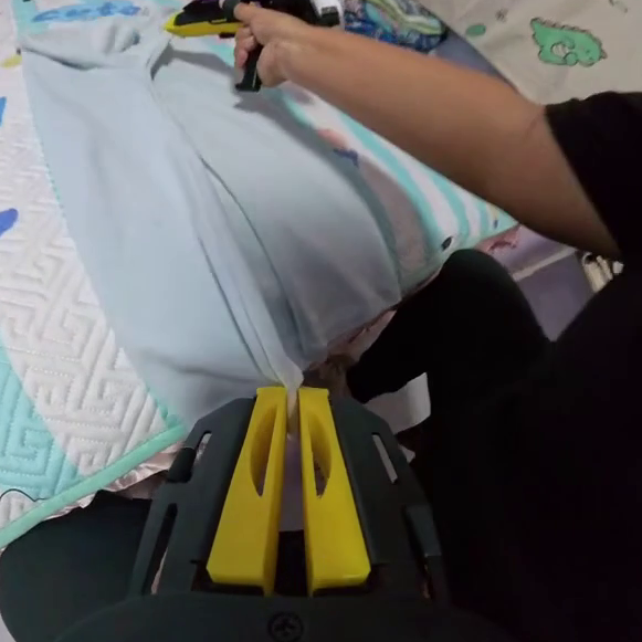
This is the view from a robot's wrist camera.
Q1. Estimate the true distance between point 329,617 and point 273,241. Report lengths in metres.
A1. ~0.290 m

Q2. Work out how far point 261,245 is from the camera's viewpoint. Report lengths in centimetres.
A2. ~28.5 cm

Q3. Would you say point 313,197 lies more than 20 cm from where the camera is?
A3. yes

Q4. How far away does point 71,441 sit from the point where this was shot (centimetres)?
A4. ~16.0 cm

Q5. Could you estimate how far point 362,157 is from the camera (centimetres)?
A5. ~44.8 cm

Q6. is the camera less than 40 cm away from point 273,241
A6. yes

